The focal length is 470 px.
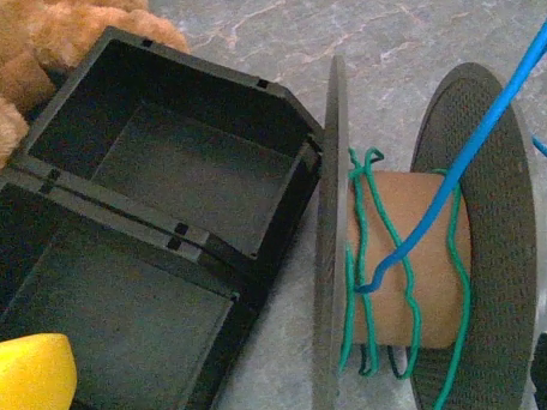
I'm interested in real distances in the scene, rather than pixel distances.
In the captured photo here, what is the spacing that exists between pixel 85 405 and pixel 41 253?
113mm

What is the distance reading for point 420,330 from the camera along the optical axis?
21.1cm

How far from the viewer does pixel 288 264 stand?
349mm

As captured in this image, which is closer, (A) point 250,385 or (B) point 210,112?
(A) point 250,385

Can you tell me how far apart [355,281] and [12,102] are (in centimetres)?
27.1

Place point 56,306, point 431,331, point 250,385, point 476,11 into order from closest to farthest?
1. point 431,331
2. point 250,385
3. point 56,306
4. point 476,11

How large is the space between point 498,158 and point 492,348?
0.074 meters

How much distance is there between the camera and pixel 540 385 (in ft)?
0.294

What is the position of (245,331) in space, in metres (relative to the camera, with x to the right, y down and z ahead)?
(-0.018, 0.080, 0.305)

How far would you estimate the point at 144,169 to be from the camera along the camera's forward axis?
380 mm

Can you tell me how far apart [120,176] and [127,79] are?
0.076 metres

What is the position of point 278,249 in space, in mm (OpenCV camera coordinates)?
(4, 31, 325)

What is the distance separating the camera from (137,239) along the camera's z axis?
279 mm

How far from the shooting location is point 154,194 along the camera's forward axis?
37.1 cm

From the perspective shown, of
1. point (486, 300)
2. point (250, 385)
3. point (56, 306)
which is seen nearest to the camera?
point (486, 300)

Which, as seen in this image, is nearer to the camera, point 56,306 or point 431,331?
point 431,331

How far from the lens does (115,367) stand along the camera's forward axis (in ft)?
1.064

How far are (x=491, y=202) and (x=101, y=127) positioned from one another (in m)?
0.286

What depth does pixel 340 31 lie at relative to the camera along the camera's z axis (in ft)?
1.403

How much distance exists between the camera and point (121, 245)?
0.328 metres

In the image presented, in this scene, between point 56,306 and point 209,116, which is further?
point 209,116

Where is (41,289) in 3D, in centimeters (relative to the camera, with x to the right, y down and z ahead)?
(-16.6, 6.0, 34.6)

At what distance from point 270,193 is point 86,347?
0.168 metres
